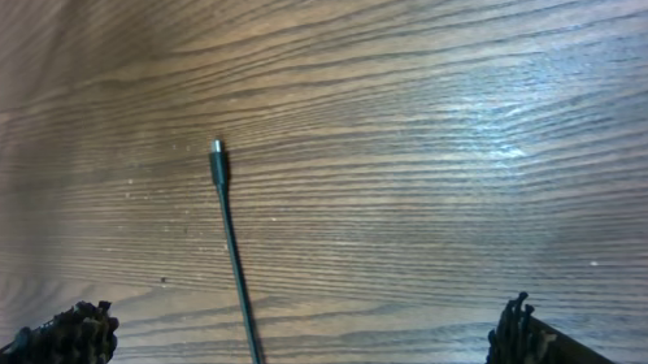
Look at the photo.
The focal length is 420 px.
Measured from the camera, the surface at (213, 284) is 28 centimeters away.
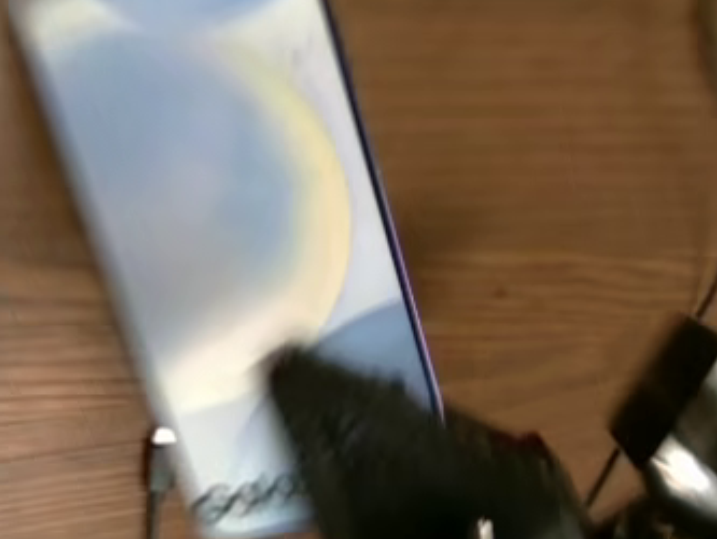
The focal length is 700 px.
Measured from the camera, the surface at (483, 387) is 36 centimeters away.
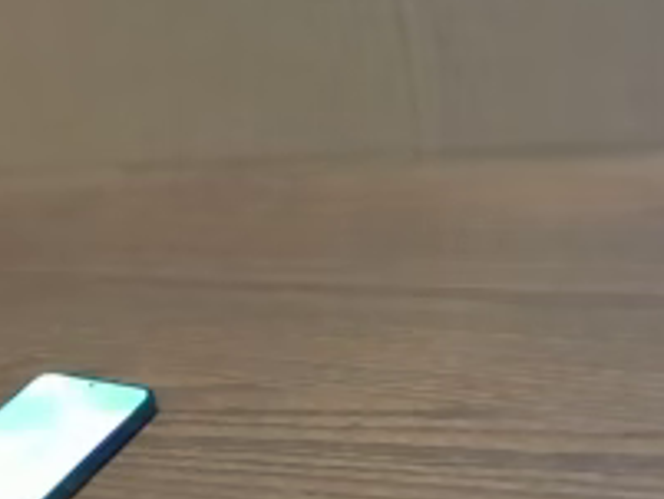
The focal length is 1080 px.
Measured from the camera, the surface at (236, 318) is 55 centimeters away.
